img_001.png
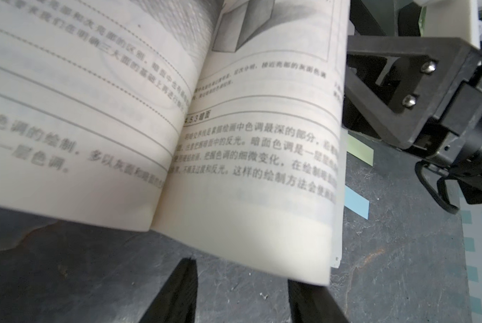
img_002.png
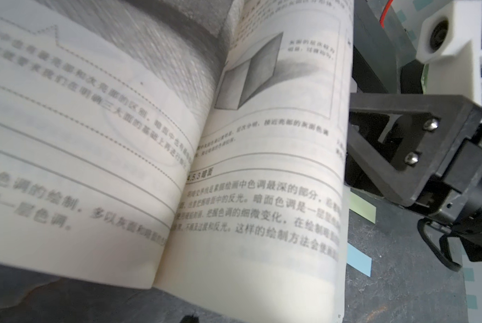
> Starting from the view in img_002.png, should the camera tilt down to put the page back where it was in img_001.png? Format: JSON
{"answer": "yes"}
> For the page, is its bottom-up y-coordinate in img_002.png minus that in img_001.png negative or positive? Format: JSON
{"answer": "negative"}
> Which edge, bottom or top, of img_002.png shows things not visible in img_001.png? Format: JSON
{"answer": "top"}
